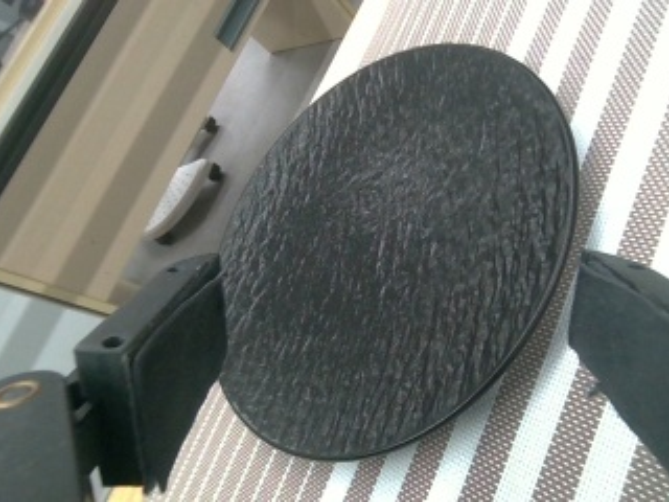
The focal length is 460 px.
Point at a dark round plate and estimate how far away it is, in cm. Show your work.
Position in the image: (396, 245)
Opposite edges: (293, 452), (492, 54)
Size in the image = √((492 − 293)² + (452 − 54)²) = 445 px
Actual size ≈ 19.2 cm
Depth = focal length × actual size / size in the image = 460 × 19.2 / 445 = 19.8 cm
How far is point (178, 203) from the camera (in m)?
1.670
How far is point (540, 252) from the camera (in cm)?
15.7
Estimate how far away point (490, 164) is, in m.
0.194
